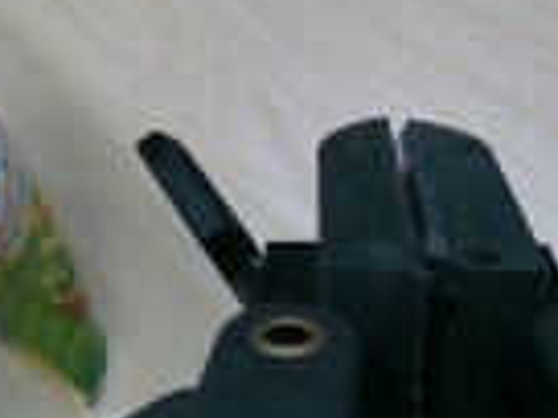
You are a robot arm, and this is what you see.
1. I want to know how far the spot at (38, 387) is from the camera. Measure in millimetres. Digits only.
290
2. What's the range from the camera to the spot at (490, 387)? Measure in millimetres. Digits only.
80
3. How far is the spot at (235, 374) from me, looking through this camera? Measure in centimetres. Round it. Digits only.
7
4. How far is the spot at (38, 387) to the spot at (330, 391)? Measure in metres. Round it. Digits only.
0.24
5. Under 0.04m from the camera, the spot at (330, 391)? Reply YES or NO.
NO
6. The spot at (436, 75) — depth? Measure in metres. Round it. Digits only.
0.35
